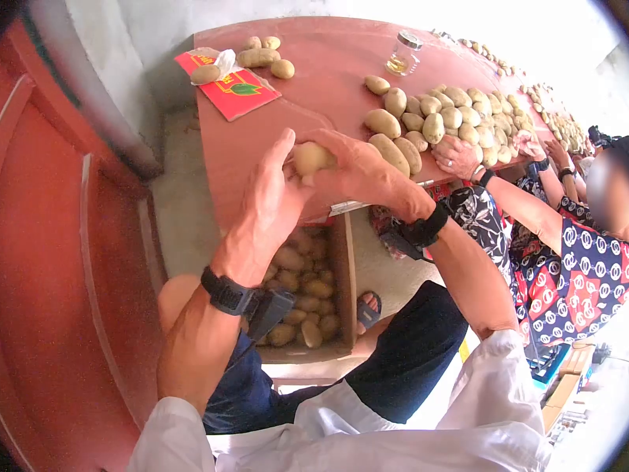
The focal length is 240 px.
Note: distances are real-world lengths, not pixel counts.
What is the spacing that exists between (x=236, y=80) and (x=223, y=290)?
503mm

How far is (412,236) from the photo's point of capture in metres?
0.320

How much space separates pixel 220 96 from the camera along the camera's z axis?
0.456 metres

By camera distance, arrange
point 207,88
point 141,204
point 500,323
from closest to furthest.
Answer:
point 500,323, point 207,88, point 141,204

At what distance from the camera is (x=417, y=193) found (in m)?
0.261

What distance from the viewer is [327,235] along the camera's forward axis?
2.504 ft

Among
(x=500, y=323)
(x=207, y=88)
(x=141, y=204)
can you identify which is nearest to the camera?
(x=500, y=323)

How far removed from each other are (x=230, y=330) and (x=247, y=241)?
10.7 centimetres

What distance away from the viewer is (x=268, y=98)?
46.9 centimetres

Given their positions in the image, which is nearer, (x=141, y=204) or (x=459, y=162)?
(x=459, y=162)

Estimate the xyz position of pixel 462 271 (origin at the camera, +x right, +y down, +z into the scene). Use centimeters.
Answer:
(18.6, 4.4, 25.9)

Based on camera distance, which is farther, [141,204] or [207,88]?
[141,204]

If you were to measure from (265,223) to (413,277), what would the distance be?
0.785m

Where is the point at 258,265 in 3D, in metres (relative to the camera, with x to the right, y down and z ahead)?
(-0.059, 0.031, 0.252)

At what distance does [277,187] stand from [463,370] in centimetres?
34.9

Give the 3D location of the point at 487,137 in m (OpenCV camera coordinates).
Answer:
(0.468, -0.266, 0.486)

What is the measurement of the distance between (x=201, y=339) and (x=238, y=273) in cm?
8.9

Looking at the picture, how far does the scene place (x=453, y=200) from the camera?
1.624ft

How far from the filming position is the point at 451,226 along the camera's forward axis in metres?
0.254

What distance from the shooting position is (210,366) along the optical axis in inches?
9.34

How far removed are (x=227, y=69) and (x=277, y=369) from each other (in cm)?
88.3

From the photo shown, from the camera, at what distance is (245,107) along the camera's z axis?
0.455 m
